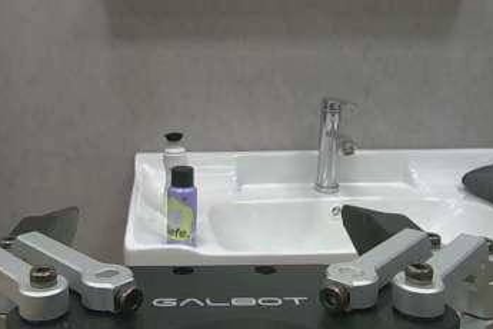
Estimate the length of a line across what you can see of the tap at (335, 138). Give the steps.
Actual size ≈ 18.8 cm
Edges: (331, 192), (338, 101)
Apparent size = √((338 − 331)² + (192 − 101)²) = 91 px
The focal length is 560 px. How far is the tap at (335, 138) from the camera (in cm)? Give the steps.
Distance = focal length × actual size / apparent size = 560 × 18.8 / 91 = 115.7 cm
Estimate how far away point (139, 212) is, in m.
0.90
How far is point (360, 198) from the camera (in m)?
1.11
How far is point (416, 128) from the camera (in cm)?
122.2
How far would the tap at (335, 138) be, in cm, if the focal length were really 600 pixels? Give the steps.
Distance = focal length × actual size / apparent size = 600 × 18.8 / 91 = 124.0 cm
